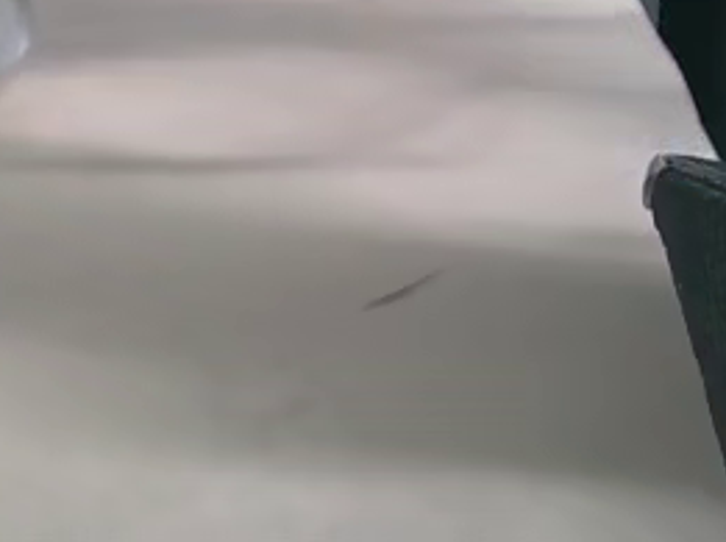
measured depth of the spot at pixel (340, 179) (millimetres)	344
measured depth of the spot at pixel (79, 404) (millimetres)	273
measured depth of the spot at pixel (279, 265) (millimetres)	314
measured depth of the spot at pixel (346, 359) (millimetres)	294
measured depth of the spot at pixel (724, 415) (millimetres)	96
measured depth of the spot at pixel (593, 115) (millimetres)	383
